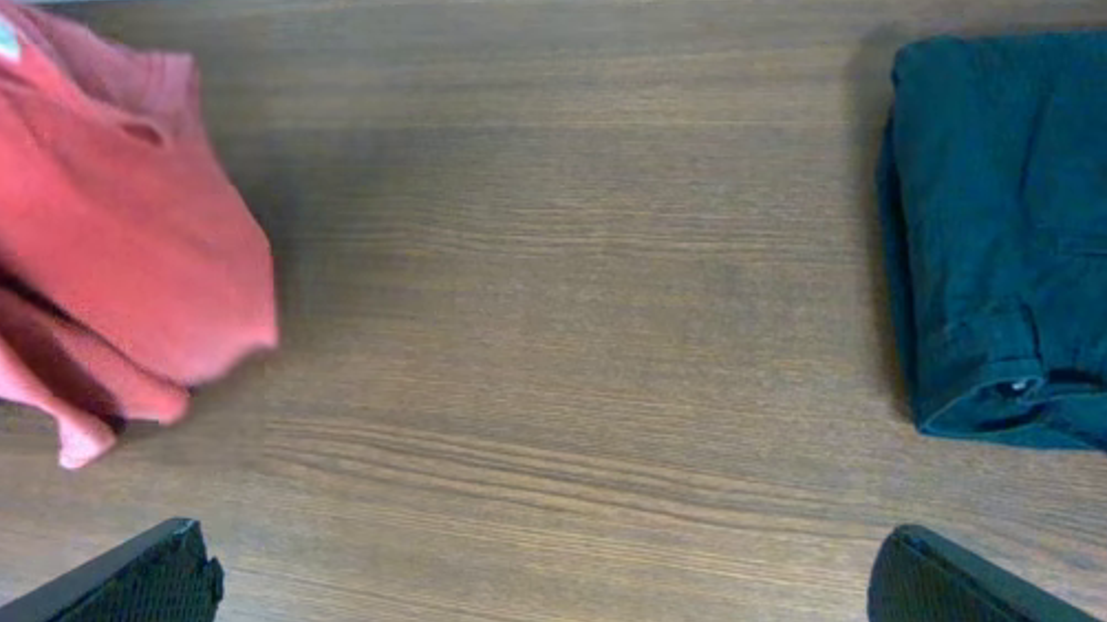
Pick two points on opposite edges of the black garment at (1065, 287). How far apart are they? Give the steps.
Actual size ≈ 24.8 cm
Opposite edges: (1065, 34), (1065, 446)
Apparent size = 446 - 34 = 412 px
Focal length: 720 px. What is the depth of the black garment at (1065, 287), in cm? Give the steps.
Distance = focal length × actual size / apparent size = 720 × 24.8 / 412 = 43.3 cm
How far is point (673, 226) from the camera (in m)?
0.495
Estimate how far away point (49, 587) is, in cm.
7.1
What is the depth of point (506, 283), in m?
0.504
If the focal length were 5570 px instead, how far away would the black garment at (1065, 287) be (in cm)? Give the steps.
Distance = focal length × actual size / apparent size = 5570 × 24.8 / 412 = 335.3 cm
